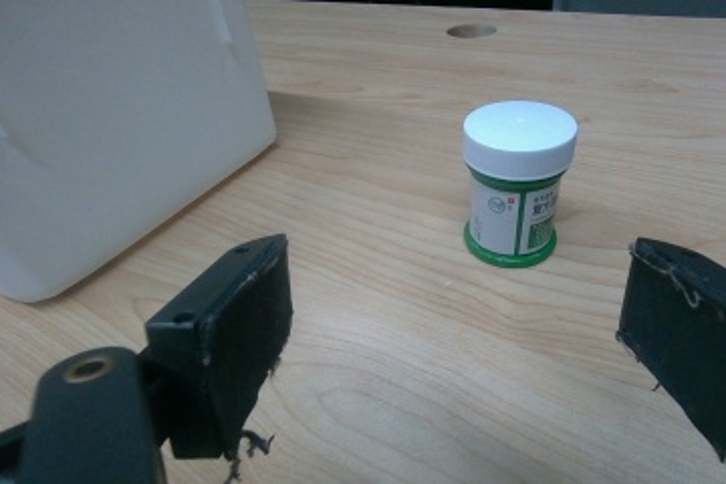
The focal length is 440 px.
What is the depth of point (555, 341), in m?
0.15
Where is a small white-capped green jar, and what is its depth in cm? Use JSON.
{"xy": [519, 132], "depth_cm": 15.2}
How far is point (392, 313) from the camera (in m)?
0.16
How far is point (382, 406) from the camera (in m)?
0.14
